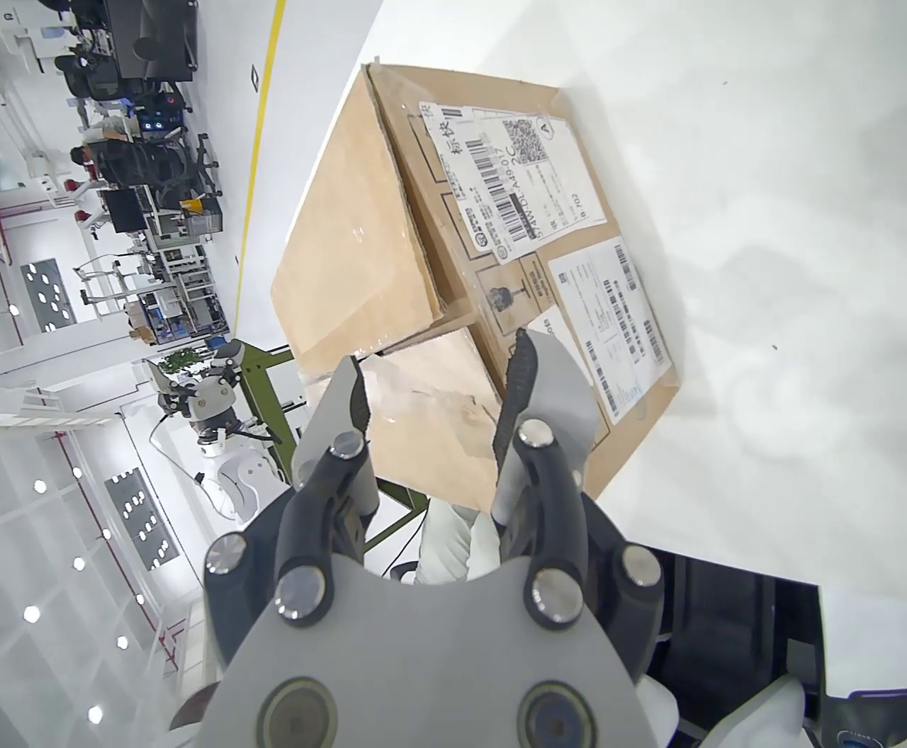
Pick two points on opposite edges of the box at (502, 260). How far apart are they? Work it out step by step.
True span ~ 25.3 cm
Edge pixels: (313, 180), (657, 327)
Span in pixels = sqrt((657 - 313)**2 + (327 - 180)**2) = 374 px
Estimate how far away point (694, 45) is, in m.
0.164
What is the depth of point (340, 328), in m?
0.246
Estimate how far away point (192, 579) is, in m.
5.636
